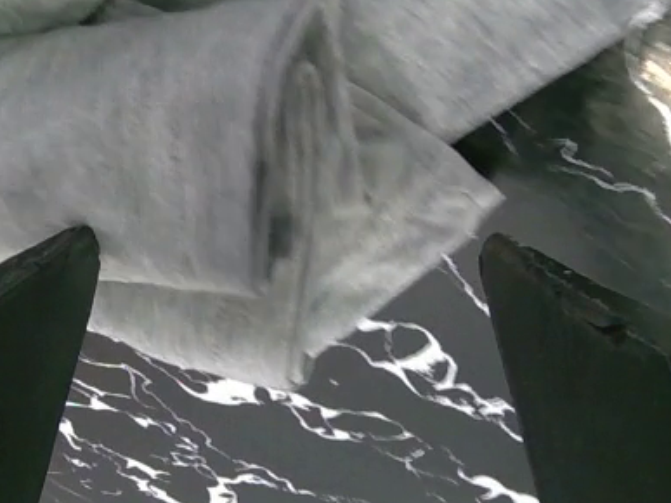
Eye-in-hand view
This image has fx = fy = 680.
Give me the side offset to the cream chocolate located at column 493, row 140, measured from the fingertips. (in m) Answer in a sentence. I don't see the cream chocolate anywhere in the frame.
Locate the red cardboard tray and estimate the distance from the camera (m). I can't find the red cardboard tray in this picture.
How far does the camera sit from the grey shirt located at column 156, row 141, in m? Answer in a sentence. The depth at the grey shirt located at column 156, row 141 is 0.137 m.
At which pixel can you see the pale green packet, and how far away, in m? The camera can't see the pale green packet from here.
